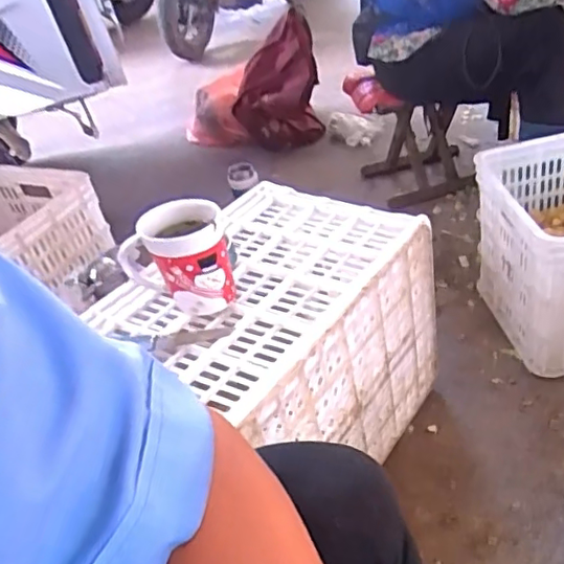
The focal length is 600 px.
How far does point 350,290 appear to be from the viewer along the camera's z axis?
0.769 meters

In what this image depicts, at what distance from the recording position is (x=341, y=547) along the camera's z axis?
1.127 feet

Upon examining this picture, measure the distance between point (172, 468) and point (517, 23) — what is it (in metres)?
1.206

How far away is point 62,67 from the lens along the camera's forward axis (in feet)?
5.062

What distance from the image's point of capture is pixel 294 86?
2.076 m

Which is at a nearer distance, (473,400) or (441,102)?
(473,400)

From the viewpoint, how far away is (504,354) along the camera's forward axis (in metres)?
1.088

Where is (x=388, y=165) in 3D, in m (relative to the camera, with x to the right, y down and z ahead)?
(0.315, -0.319, 1.759)

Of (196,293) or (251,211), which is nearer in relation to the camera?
(196,293)

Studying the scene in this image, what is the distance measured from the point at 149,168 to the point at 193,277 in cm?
157.2

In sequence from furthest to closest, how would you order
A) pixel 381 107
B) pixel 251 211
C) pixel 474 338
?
pixel 381 107 → pixel 474 338 → pixel 251 211

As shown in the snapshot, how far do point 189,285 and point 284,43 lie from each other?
4.848 feet

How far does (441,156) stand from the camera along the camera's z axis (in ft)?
5.819

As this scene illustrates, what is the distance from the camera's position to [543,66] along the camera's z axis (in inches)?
47.08

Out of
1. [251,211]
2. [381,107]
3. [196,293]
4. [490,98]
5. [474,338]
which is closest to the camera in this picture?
[196,293]

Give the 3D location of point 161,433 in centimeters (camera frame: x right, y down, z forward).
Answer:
(-5.2, 7.0, 28.2)

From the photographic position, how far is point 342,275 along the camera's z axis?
80.4cm

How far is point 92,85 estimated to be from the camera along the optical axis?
5.230 ft

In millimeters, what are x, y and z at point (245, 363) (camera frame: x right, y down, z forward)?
(-36, 94, 688)

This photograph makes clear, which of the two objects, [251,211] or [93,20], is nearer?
[251,211]

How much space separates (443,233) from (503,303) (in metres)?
0.422

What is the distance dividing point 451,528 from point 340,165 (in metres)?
1.443

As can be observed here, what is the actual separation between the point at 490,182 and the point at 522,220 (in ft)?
0.455
